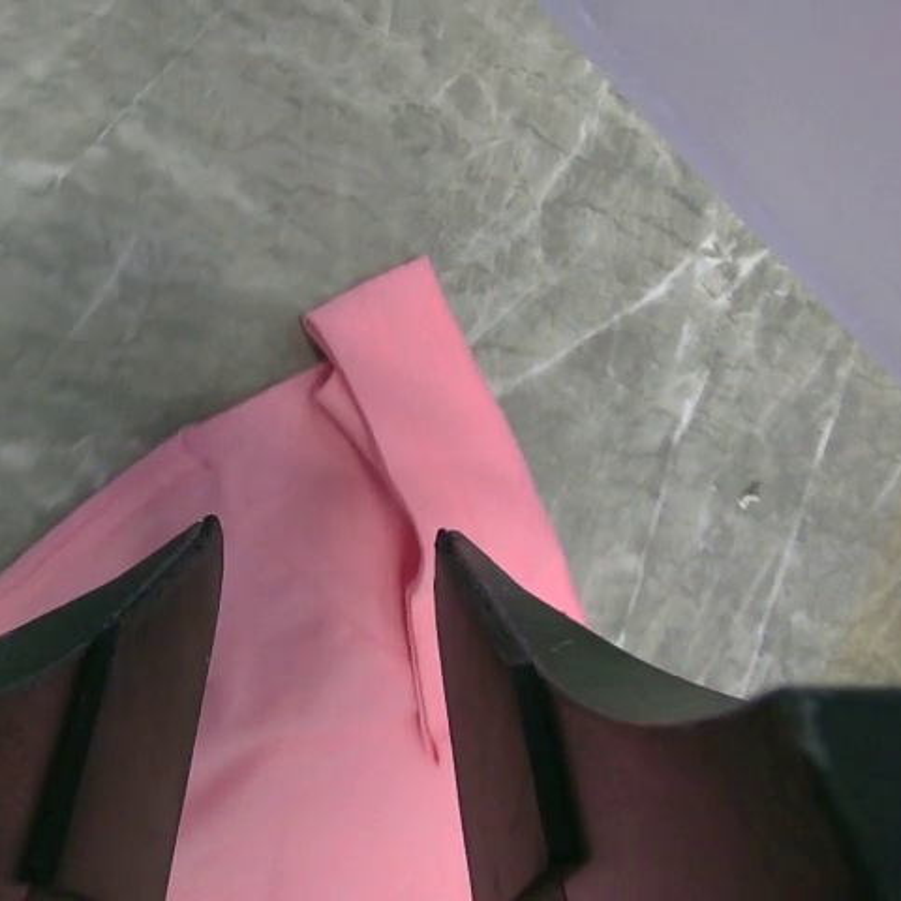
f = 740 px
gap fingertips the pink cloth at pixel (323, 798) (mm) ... 132
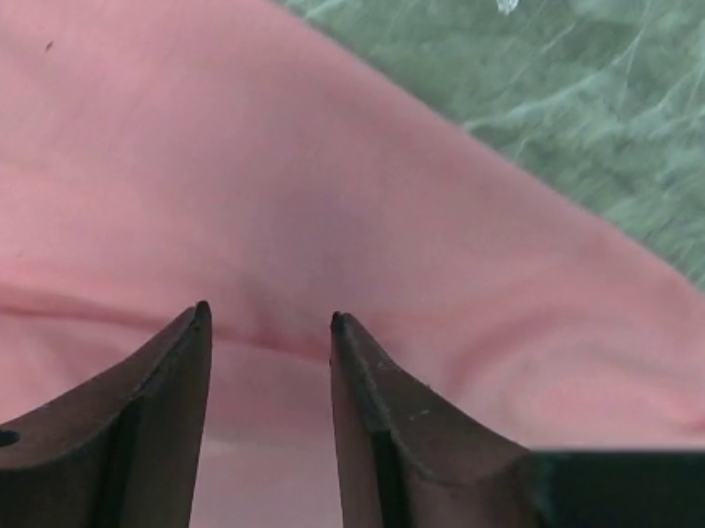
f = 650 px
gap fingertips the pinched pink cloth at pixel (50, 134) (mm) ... 73
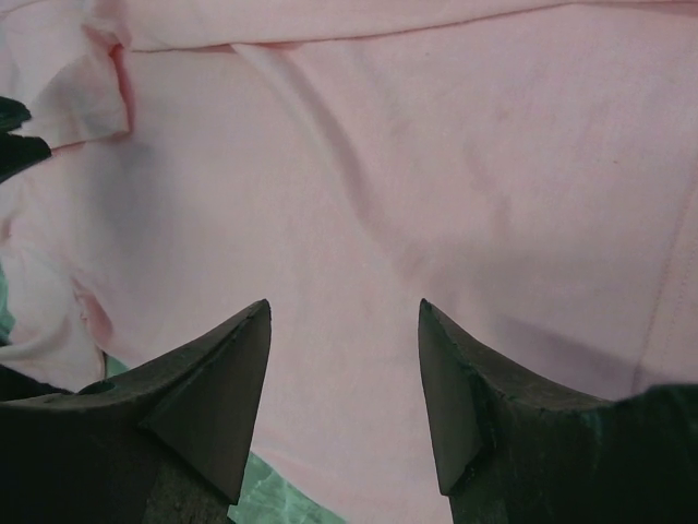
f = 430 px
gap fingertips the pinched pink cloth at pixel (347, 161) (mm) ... 101
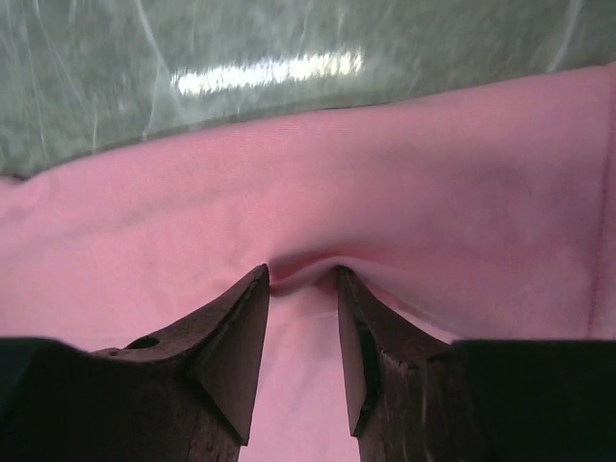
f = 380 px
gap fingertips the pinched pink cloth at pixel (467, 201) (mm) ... 67
